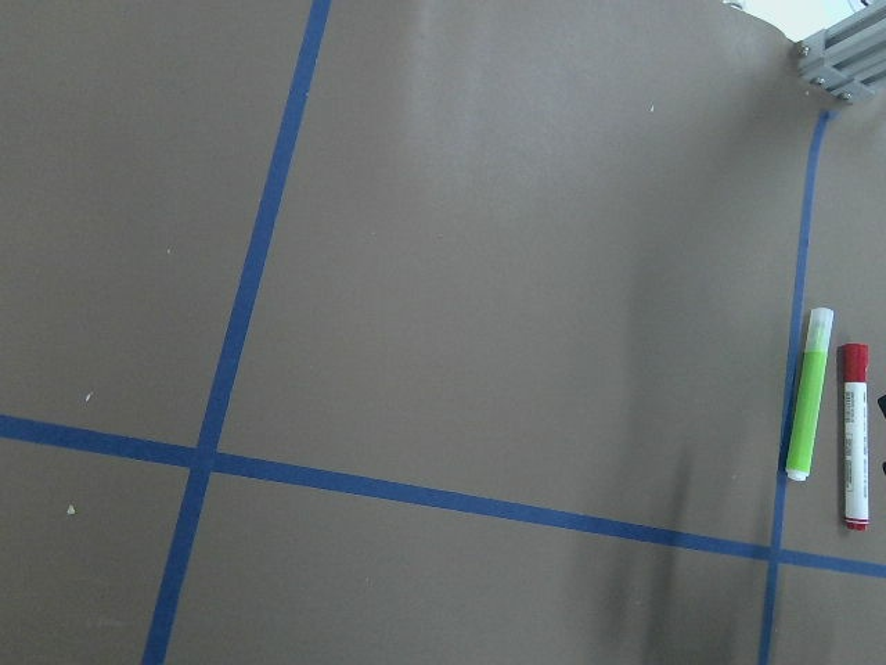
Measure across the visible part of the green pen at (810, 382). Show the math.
Physical span: about 13.7 cm
Edge pixels: (796, 480), (822, 307)
Apparent span = sqrt((822 - 796)^2 + (480 - 307)^2) = 175 px
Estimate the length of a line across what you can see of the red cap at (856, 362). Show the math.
Physical span: about 3.0 cm
Edge pixels: (856, 344), (856, 381)
Apparent span = 381 - 344 = 37 px
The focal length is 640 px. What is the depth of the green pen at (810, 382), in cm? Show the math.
Distance from the camera = focal length * physical span / apparent span = 640 * 13.7 / 175 = 50.1 cm
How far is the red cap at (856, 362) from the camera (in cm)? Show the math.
Distance from the camera = focal length * physical span / apparent span = 640 * 3.0 / 37 = 51.9 cm
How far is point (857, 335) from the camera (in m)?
0.521
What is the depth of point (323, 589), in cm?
34.5
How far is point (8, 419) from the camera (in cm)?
29.8
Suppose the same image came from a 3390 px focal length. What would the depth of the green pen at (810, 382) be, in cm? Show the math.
Distance from the camera = focal length * physical span / apparent span = 3390 * 13.7 / 175 = 265.4 cm
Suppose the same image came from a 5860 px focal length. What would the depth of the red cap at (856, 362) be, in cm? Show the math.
Distance from the camera = focal length * physical span / apparent span = 5860 * 3.0 / 37 = 475.1 cm
